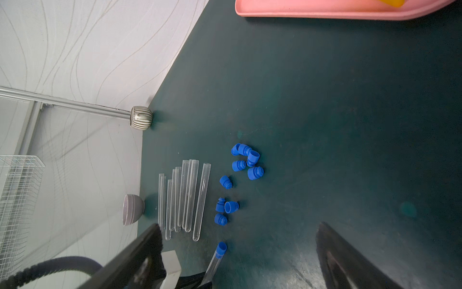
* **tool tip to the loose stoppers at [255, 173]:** 13.9 cm.
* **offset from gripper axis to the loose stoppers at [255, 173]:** 2.6 cm to the right, 5.3 cm down.
